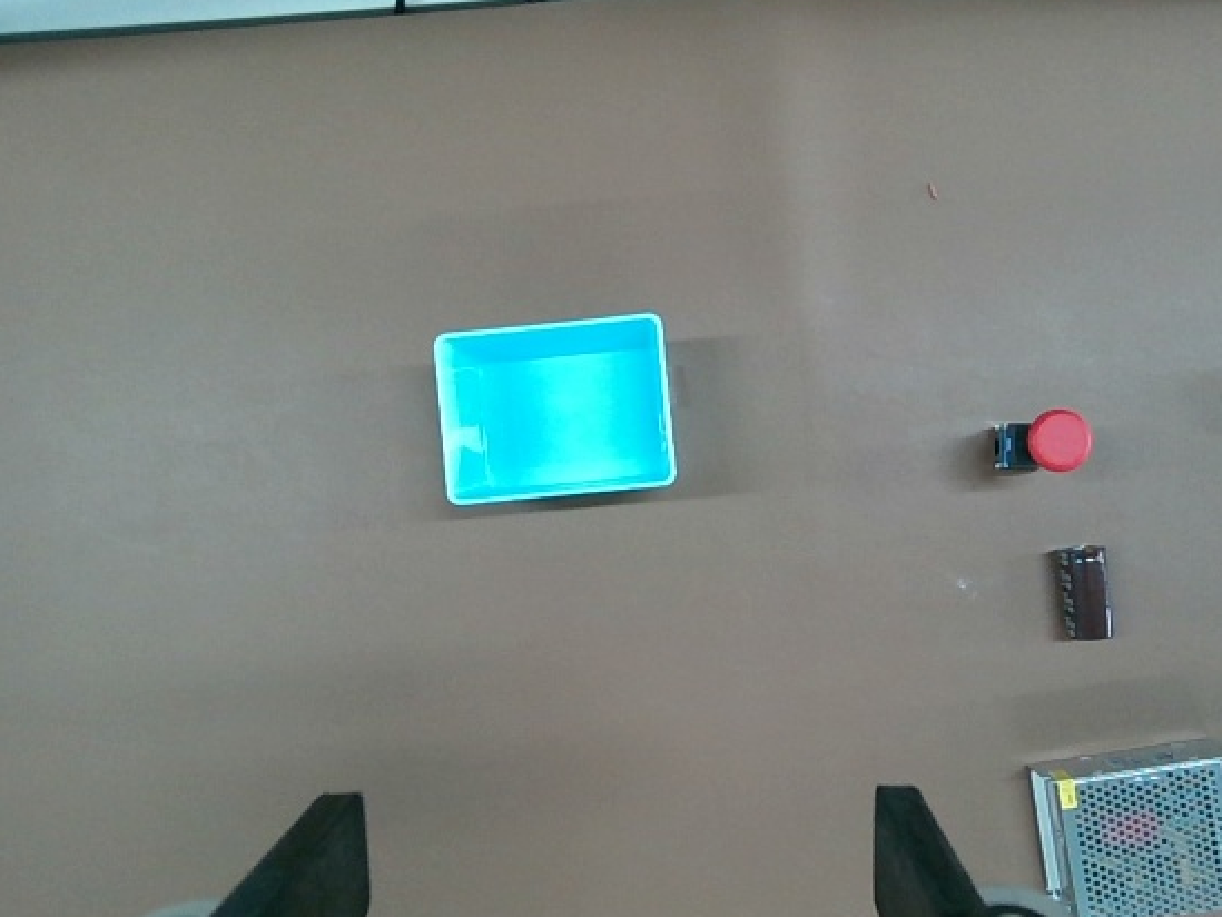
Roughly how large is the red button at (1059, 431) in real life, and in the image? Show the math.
True span ≈ 3.8 cm
Endpoints: (1059, 408), (1059, 470)
Span in the image = 470 − 408 = 62 px
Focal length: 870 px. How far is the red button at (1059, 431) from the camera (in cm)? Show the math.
Depth = focal length × true span ÷ span in the image = 870 × 3.8 ÷ 62 = 53.3 cm
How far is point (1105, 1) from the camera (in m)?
0.600
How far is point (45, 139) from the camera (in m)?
0.616
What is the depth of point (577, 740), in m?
0.602
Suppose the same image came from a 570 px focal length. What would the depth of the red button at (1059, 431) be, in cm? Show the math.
Depth = focal length × true span ÷ span in the image = 570 × 3.8 ÷ 62 = 34.9 cm
